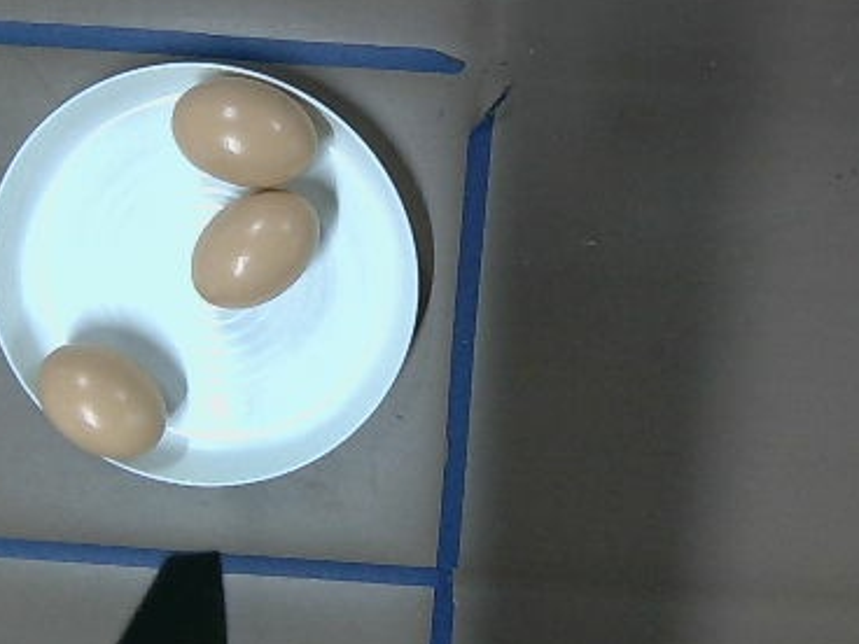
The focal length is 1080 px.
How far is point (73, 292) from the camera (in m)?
0.46
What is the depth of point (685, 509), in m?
0.48
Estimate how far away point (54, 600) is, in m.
0.50
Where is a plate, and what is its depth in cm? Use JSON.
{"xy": [309, 372], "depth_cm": 46.7}
